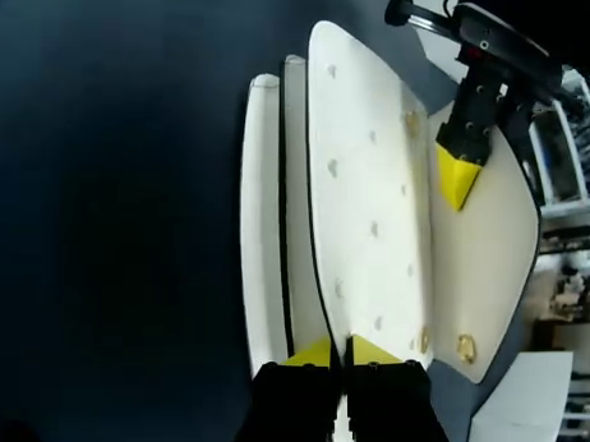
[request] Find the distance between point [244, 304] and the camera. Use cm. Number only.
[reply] 14.1
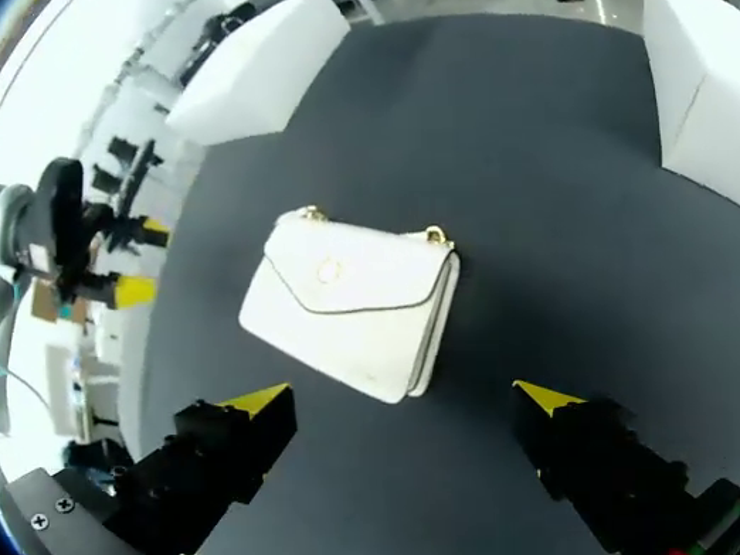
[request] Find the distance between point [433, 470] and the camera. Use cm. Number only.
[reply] 23.4
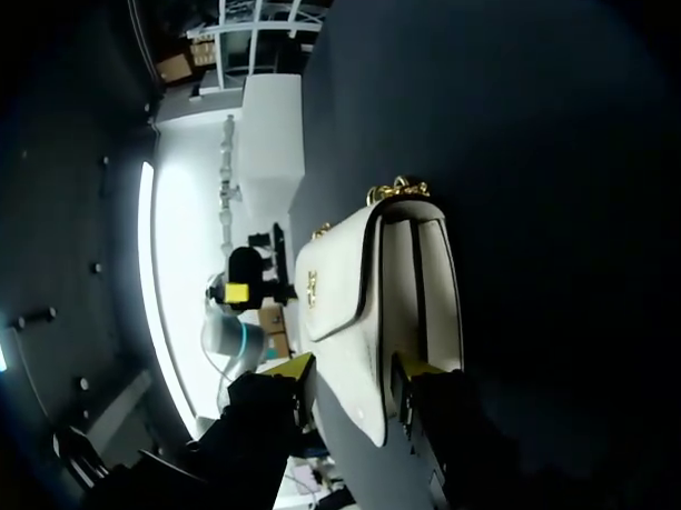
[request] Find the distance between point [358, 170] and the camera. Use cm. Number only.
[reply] 22.7
